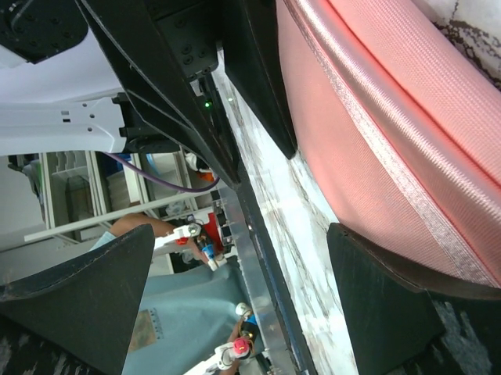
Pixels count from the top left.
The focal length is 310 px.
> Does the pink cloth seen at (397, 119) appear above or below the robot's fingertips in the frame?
Above
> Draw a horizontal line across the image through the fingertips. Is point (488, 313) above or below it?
Below
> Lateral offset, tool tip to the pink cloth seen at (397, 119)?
Right by 1.8 in
